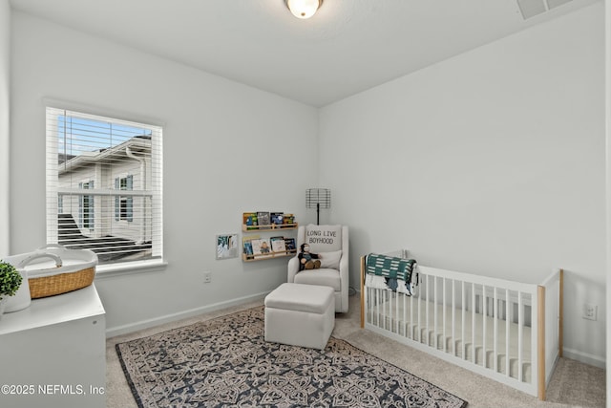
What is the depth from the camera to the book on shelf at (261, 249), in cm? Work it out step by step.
Opposite edges: (251, 248), (271, 248)
True span across the line of sight ≈ 24.1 cm
Apparent span = 271 − 251 = 20 px
Focal length ≈ 300 px
Distance from the camera = focal length × true span ÷ apparent span = 300 × 24.1 ÷ 20 = 361.5 cm
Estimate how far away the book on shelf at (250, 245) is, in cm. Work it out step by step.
Opposite edges: (251, 235), (251, 257)
True span across the line of sight ≈ 26.5 cm
Apparent span = 257 − 235 = 22 px
Distance from the camera = focal length × true span ÷ apparent span = 300 × 26.5 ÷ 22 = 361.4 cm
